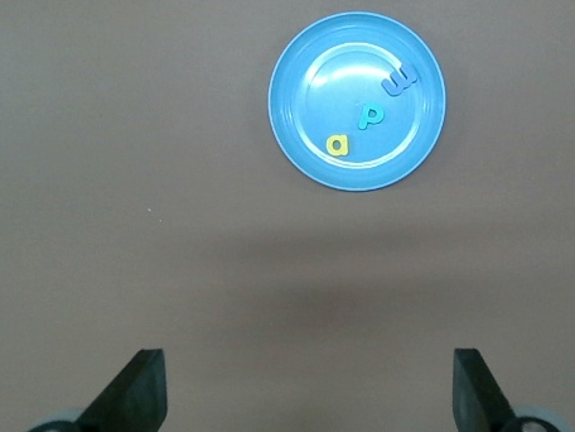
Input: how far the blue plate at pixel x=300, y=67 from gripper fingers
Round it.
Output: 17 inches from the fingertips.
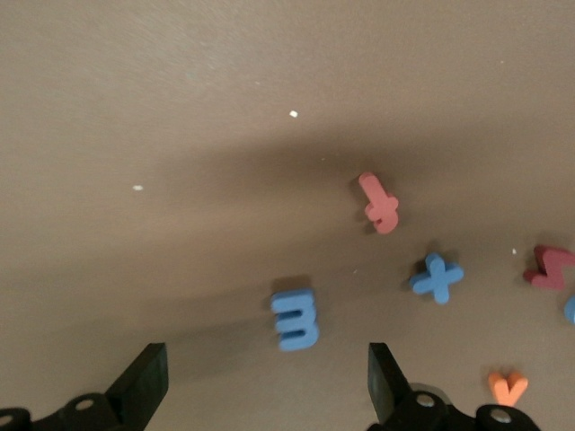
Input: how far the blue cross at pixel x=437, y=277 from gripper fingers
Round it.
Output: 4 inches from the fingertips.
